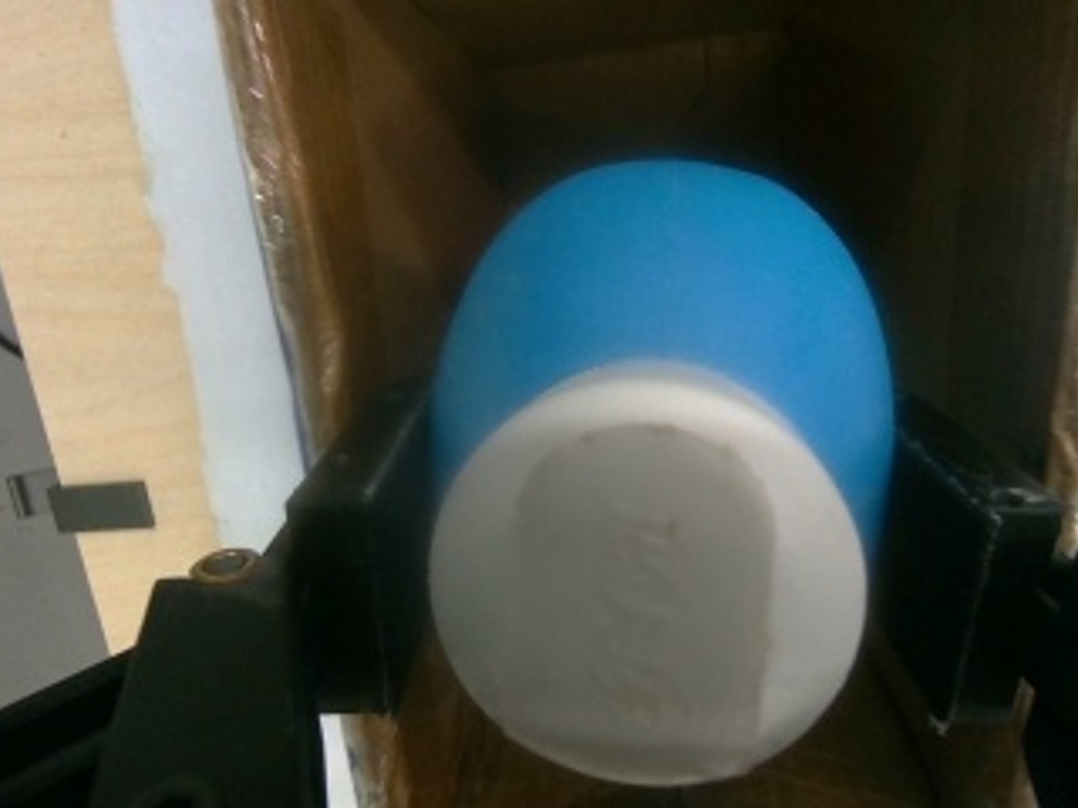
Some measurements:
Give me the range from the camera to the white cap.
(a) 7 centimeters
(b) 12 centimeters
a
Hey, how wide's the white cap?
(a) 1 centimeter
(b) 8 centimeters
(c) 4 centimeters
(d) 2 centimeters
c
